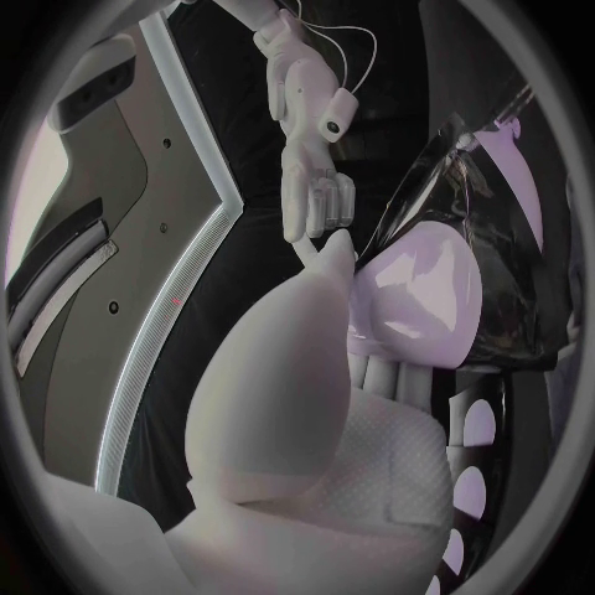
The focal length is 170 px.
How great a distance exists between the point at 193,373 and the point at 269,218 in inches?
46.07

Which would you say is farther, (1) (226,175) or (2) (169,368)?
(1) (226,175)

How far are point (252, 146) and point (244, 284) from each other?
3.281 ft

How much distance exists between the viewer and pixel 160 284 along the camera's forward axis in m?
1.11

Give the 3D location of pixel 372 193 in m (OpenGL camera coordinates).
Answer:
(0.527, 0.597, -1.048)

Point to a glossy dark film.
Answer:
(459, 186)

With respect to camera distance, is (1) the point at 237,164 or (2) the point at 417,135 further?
(1) the point at 237,164

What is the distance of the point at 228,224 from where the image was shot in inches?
63.77

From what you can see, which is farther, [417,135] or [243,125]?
[243,125]

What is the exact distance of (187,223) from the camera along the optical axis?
1.24m

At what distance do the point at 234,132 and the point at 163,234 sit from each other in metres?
0.95

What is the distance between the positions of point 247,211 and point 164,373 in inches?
59.49

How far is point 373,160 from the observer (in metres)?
0.98

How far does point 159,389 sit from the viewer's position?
95.3 cm

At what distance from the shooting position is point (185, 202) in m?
1.18

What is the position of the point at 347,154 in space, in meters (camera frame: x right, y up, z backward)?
(0.360, 0.849, -1.037)

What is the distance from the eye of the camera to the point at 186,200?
1.18m

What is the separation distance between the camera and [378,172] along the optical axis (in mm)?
1023
